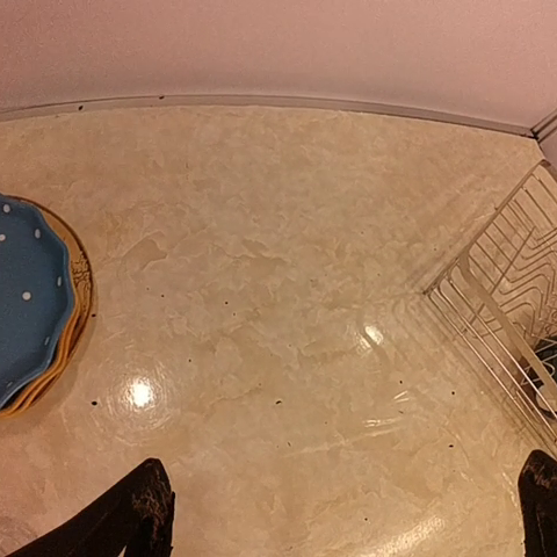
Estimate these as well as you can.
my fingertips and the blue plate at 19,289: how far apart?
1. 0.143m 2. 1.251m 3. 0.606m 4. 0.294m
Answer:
4
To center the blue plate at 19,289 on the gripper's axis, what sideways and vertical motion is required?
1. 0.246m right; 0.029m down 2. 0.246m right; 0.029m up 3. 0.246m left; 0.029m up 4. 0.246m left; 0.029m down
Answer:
4
